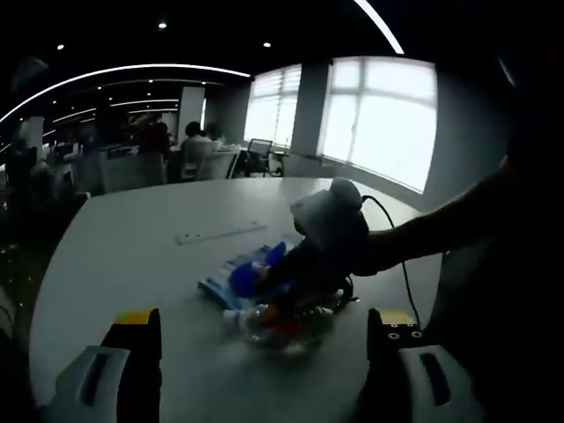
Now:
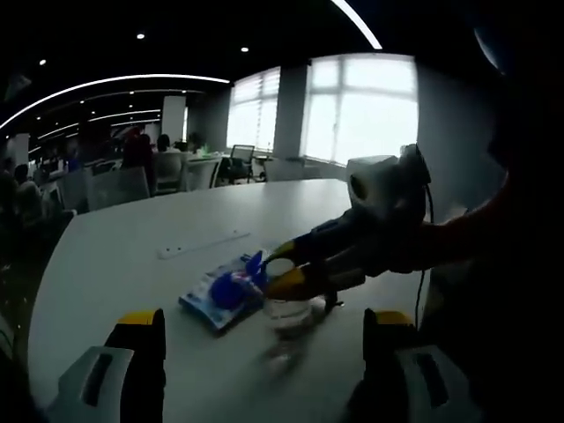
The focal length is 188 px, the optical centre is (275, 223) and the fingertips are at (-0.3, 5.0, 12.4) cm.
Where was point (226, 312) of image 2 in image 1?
[245, 300]
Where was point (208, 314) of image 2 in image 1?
[227, 300]
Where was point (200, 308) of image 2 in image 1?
[220, 294]
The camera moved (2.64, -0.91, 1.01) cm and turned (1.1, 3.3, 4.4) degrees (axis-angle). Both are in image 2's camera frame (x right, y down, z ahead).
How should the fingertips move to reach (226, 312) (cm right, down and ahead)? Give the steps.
Same point in image 1: (245, 300)
Lens distortion: too large to triangulate
Depth ≈ 31.1 cm
Right of the camera ≈ -9.0 cm
Down from the camera ≈ 16.5 cm
Offset = (right, down, depth) - fingertips = (-9.0, 16.5, 31.1) - (-0.3, 5.0, 12.4) = (-8.7, 11.5, 18.7) cm
Between the fingers? no
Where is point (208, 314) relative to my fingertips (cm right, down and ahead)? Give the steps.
Same point in image 1: (227, 300)
Lens distortion: too large to triangulate
Depth ≈ 30.3 cm
Right of the camera ≈ -12.5 cm
Down from the camera ≈ 16.9 cm
Offset = (right, down, depth) - fingertips = (-12.5, 16.9, 30.3) - (-0.3, 5.0, 12.4) = (-12.2, 11.9, 17.9) cm
Between the fingers? no
